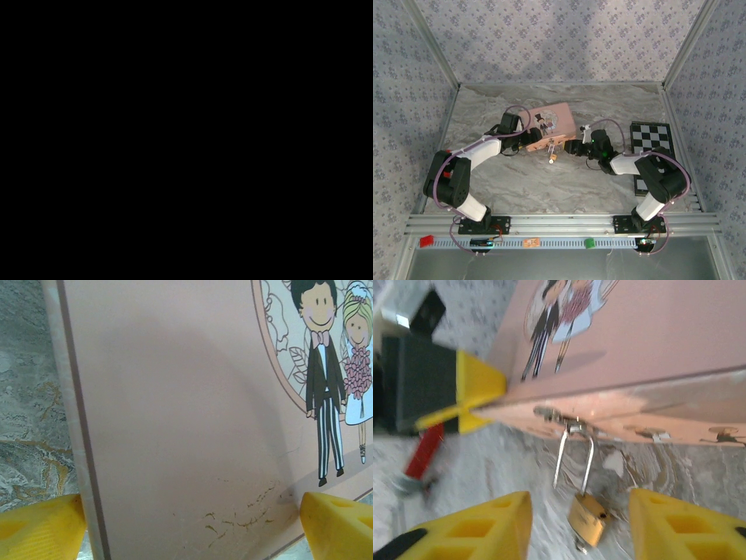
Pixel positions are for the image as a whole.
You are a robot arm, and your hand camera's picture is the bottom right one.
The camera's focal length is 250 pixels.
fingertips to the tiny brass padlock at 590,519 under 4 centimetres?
No.
